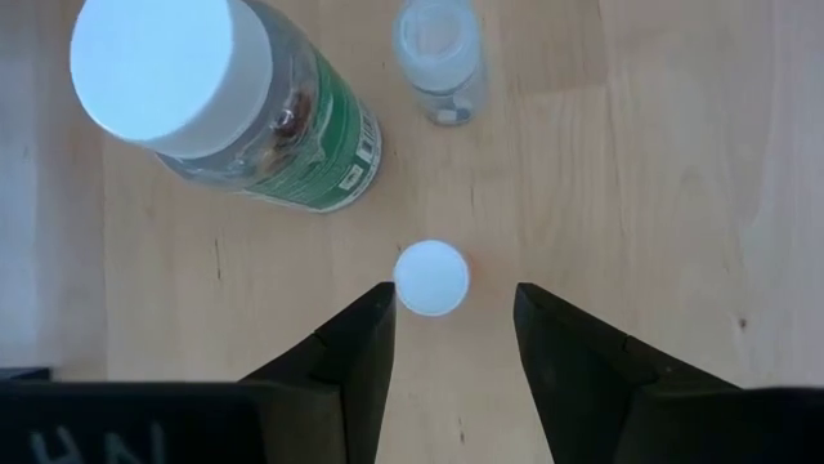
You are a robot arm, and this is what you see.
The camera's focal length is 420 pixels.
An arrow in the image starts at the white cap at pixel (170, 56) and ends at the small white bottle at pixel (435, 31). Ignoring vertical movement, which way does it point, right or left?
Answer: right
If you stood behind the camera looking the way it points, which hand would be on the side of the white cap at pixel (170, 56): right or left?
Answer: left
